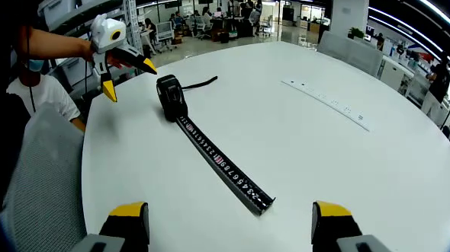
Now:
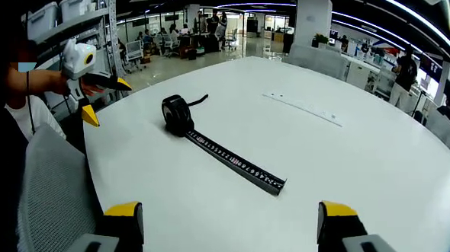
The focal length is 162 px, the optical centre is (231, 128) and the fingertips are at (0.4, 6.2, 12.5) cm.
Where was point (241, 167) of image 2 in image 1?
[223, 170]
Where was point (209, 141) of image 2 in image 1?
[197, 131]
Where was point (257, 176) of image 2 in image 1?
[239, 185]
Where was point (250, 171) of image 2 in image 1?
[233, 177]
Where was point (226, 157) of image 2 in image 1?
[211, 153]
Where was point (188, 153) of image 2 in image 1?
[173, 141]
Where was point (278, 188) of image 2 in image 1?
[262, 208]
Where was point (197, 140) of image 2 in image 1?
[186, 128]
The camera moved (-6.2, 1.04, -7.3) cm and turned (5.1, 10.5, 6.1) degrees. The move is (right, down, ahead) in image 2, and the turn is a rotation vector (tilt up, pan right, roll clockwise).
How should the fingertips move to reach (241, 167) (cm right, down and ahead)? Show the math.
Match in image 1: (223, 170)
Lens distortion: small
Corrected for the turn = (223, 170) rotated by (-5.1, -10.5, -6.1) degrees = (198, 189)
Shift in x = 198 - 241 = -43 px
Pixels from centre = 198 - 231 = -33 px
Depth = (focal length × move right - pixels from centre × move ahead) / shift = (162 × (-6.2) - (-33) × (-7.3)) / (-43) = (-1004.4 - 240.9) / (-43) = -1245.3 / (-43) = 29.0 cm
Right of the camera ≈ 1.8 cm
Down from the camera ≈ 7.1 cm
From the fingertips = (right, down, depth) - fingertips = (1.8, 7.1, 29.0) - (0.4, 6.2, 12.5) = (1.4, 0.9, 16.5) cm
Would the fingertips close on that exact spot? no
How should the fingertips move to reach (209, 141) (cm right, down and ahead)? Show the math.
Match in image 1: (197, 131)
Lens distortion: small
Corrected for the turn = (197, 131) rotated by (-5.1, -10.5, -6.1) degrees = (165, 152)
Shift in x = 165 - 209 = -44 px
Pixels from centre = 165 - 231 = -66 px
Depth = (focal length × move right - pixels from centre × move ahead) / shift = (162 × (-6.2) - (-66) × (-7.3)) / (-44) = (-1004.4 - 481.8) / (-44) = -1486.2 / (-44) = 33.8 cm
Right of the camera = (x - centre x) × depth / focal length = (209 - 231) × 33.8 / 162 = -4.6 cm
Down from the camera = (y - centre y) × depth / focal length = (141 - 128) × 33.8 / 162 = 2.7 cm
From the fingertips = (right, down, depth) - fingertips = (-4.6, 2.7, 33.8) - (0.4, 6.2, 12.5) = (-5.0, -3.5, 21.3) cm
Would the fingertips close on that exact spot? no
